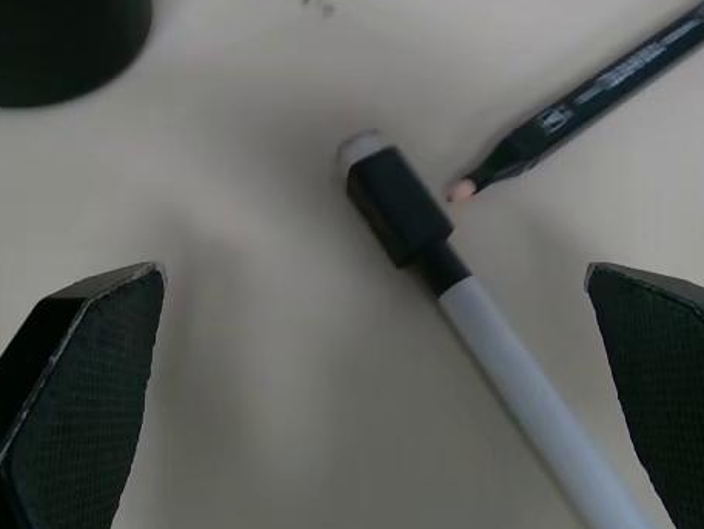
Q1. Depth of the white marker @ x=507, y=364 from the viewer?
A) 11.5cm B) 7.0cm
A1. A)

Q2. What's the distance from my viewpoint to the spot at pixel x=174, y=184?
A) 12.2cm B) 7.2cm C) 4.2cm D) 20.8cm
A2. A)

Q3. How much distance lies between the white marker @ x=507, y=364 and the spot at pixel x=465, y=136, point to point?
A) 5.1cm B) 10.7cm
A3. A)

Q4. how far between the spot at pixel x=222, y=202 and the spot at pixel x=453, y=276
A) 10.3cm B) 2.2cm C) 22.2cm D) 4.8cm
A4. D)

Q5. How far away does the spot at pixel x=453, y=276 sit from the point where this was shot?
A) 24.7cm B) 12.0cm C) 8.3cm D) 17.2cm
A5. B)

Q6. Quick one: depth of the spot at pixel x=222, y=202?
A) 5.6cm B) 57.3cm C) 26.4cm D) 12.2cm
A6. D)

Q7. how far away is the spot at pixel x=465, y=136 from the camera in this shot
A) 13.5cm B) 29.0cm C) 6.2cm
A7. A)

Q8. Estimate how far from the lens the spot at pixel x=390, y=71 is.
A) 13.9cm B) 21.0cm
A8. A)

